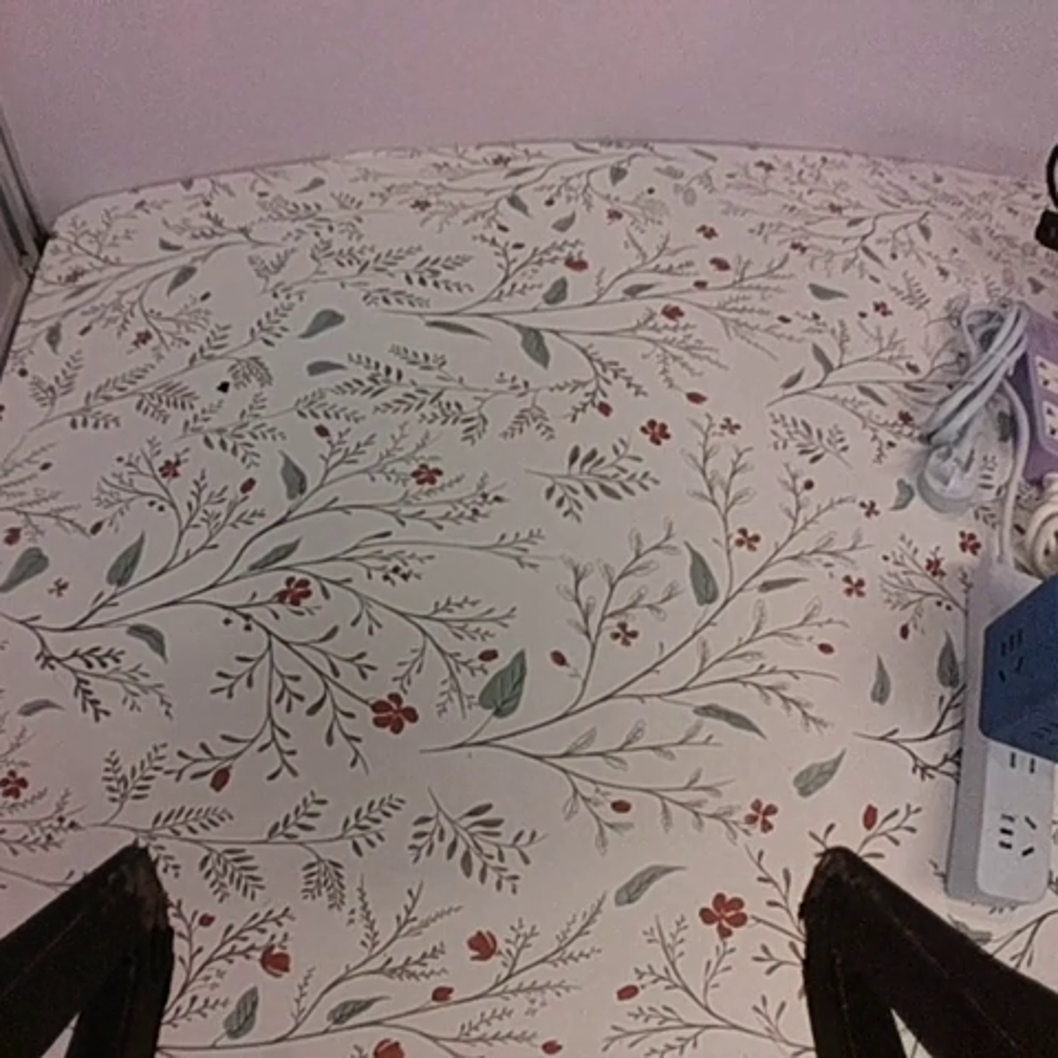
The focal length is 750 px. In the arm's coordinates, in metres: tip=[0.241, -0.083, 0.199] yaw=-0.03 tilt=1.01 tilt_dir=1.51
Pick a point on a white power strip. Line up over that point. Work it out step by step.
White power strip: pixel (1001, 836)
Where the gripper would land: (460, 937)
Gap right in the image ≈ 0.234 m
Gap up in the image ≈ 0.017 m
Image right, in the arm's axes = (cos(yaw), sin(yaw)) = (cos(-0.03), sin(-0.03)) = (1.000, -0.030)
Image up, in the arm's axes = (-sin(yaw), cos(yaw)) = (0.030, 1.000)
Move = gap right × image right + gap up × image up = 0.234 × (1.000, -0.030) + 0.017 × (0.030, 1.000) = (0.235, 0.010) m
Target = tip + move = (0.241, -0.083) + (0.235, 0.010) = (0.476, -0.073) m
Length of the move = √(0.235² + 0.010²) = 0.235 m
Lined up already (within 0.02 m)? 0.235 ≥ 0.02, so no
